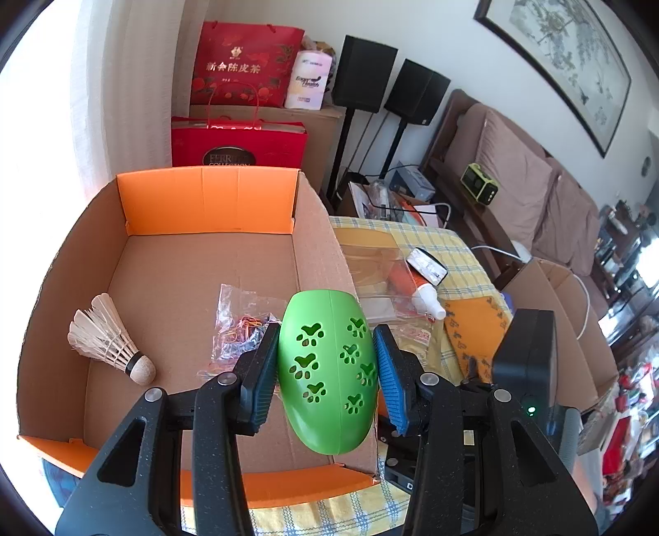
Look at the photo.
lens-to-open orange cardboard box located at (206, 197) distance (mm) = 273
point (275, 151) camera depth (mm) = 503
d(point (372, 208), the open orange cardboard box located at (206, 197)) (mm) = 509
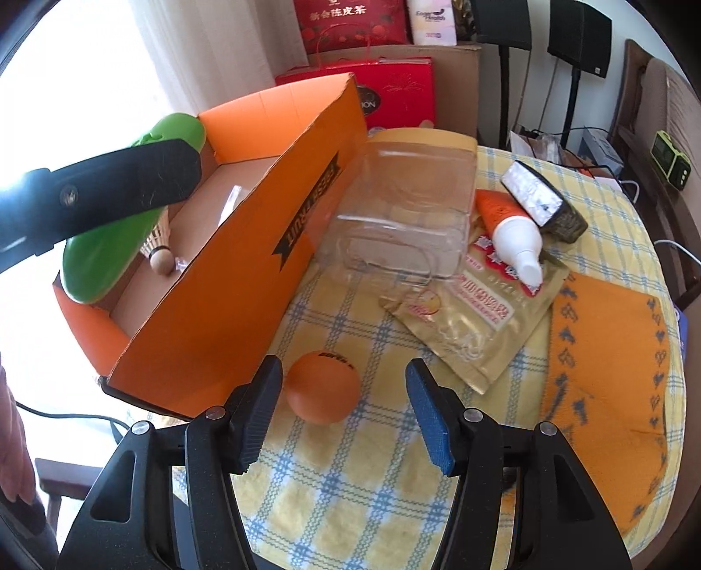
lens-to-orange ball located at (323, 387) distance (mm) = 117
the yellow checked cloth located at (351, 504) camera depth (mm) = 111
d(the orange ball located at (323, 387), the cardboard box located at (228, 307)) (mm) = 57
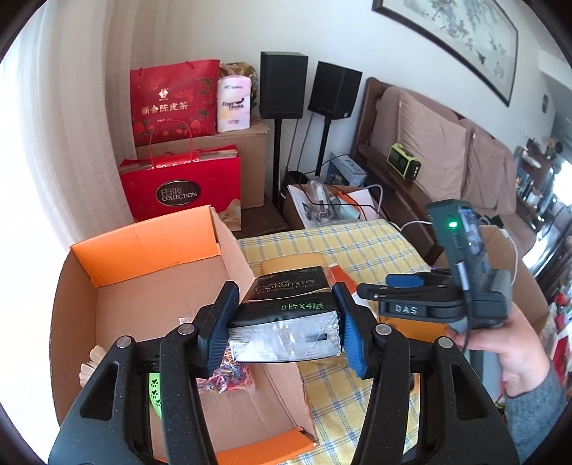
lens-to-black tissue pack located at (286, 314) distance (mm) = 93
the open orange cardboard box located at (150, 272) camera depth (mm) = 298
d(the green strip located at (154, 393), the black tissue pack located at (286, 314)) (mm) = 210
